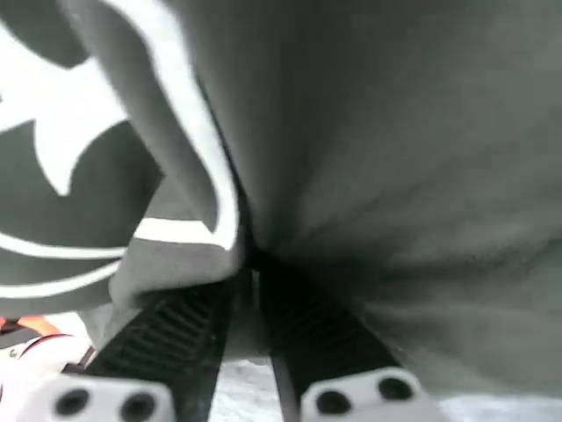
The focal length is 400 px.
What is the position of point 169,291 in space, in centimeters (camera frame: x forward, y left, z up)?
(10.9, 2.9, -2.3)

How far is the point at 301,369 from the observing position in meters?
0.084

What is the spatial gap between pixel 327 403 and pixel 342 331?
2.2 cm

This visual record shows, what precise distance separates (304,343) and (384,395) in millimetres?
21

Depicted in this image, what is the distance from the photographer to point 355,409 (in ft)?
0.236

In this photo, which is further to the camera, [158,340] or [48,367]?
[48,367]

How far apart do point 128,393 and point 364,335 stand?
52mm

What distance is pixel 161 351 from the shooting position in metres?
0.088

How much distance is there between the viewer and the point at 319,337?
0.308ft

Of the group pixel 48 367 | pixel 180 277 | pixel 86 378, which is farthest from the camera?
pixel 48 367

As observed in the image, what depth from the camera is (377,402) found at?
7.3cm

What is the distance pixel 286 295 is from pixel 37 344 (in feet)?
0.581

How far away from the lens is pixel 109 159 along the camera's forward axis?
0.337ft

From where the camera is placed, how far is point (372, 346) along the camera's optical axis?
9.0 cm

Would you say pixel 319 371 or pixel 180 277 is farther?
pixel 180 277

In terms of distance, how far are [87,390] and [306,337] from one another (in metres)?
0.047

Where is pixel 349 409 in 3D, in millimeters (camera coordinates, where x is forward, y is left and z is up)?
(73, -13, -37)

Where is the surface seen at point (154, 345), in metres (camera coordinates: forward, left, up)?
(0.090, 0.027, -0.031)

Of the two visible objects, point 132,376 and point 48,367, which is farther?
point 48,367

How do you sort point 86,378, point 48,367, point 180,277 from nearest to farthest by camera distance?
point 86,378
point 180,277
point 48,367

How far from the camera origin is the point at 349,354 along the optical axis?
0.290ft

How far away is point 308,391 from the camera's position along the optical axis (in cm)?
7.7

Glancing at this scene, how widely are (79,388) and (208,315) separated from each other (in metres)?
0.034
